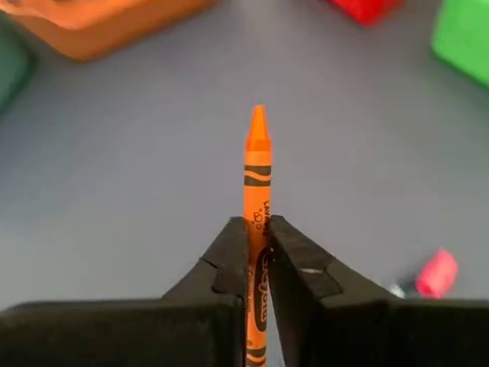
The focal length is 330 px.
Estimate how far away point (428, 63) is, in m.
0.201
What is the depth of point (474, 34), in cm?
16.6
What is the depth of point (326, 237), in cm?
18.0
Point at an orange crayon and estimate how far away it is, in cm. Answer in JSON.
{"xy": [259, 142], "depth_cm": 10.1}
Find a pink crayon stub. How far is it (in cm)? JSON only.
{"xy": [435, 280], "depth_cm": 15.7}
